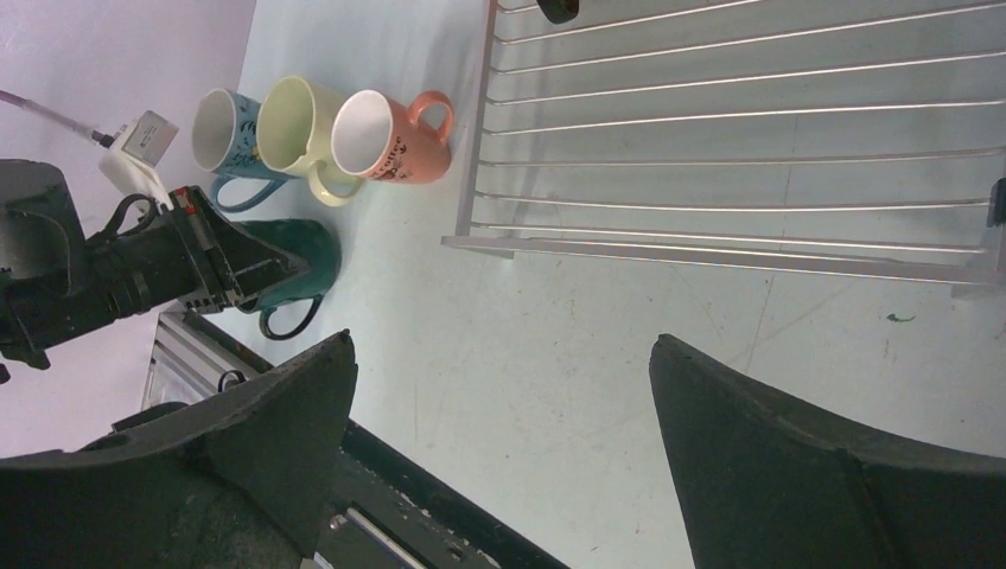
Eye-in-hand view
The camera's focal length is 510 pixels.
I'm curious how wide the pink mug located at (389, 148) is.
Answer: 62 mm.
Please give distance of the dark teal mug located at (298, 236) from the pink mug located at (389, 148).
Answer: 158 mm.
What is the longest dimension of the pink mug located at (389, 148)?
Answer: 95 mm.
